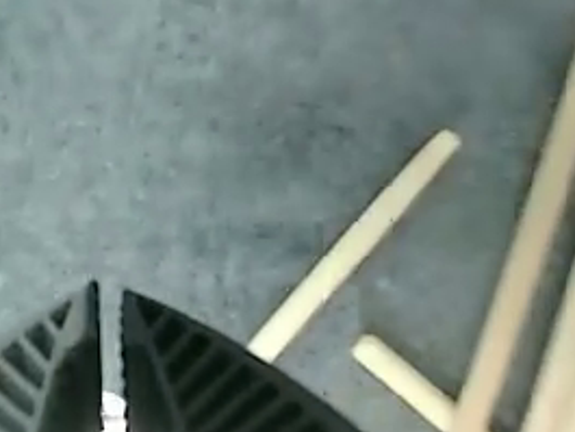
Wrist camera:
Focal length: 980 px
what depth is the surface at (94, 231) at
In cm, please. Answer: Depth: 18.6 cm.
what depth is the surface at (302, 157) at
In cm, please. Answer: Depth: 18.6 cm.
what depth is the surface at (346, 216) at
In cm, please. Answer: Depth: 18.7 cm.
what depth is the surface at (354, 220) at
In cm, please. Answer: Depth: 18.7 cm.
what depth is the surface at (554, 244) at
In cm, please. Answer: Depth: 18.7 cm.
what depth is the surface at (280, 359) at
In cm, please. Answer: Depth: 18.9 cm.
